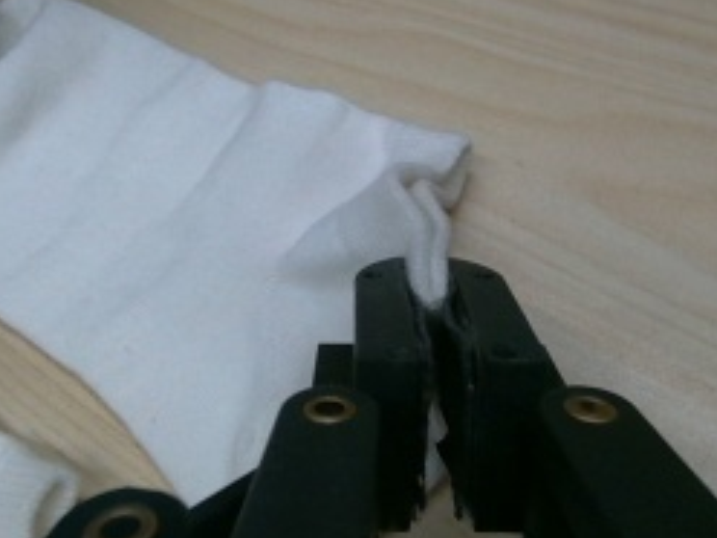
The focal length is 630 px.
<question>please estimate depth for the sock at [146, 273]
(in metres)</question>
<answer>Roughly 0.124 metres from the viewpoint.</answer>
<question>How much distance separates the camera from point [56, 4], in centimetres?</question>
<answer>I'd estimate 17.8 centimetres.</answer>
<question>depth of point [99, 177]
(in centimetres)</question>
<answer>It's 14.9 centimetres away.</answer>
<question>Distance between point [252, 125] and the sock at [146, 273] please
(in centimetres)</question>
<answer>About 4.3 centimetres, straight-line.</answer>
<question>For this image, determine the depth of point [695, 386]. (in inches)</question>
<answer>Approximately 4.3 inches.</answer>
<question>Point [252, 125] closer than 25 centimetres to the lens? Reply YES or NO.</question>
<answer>YES</answer>
